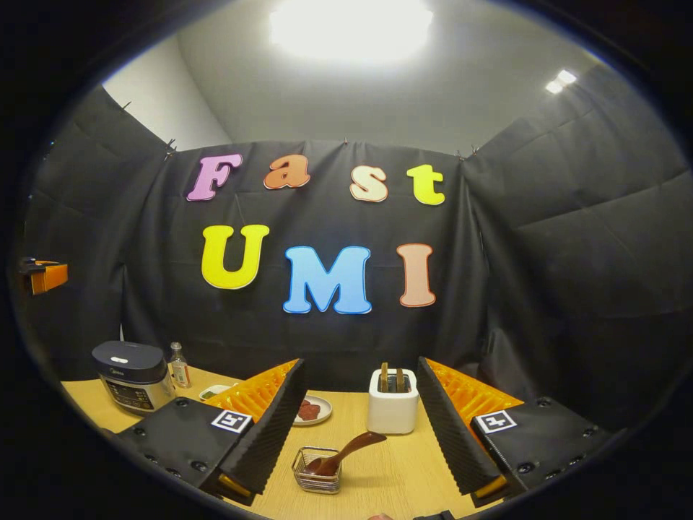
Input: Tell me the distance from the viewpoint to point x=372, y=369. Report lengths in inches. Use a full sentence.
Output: From where the picture was taken, point x=372, y=369 is about 34.0 in away.
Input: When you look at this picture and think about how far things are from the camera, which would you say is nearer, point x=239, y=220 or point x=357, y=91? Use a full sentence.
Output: Of point x=239, y=220 and point x=357, y=91, the lower depth value goes to point x=239, y=220.
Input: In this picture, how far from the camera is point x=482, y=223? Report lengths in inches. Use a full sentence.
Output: Seen from the camera, point x=482, y=223 lies at a depth of 36.8 in.
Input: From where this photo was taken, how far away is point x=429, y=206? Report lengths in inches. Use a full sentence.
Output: The depth of point x=429, y=206 is 40.9 in.
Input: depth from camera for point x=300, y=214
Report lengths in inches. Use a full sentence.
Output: Point x=300, y=214 sits 39.7 in from the camera.
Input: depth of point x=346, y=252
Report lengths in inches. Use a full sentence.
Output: The camera's distance to point x=346, y=252 comes out to 38.6 in.
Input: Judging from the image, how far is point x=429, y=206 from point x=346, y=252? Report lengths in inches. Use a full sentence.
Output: The real-world distance between point x=429, y=206 and point x=346, y=252 is approximately 18.6 in.
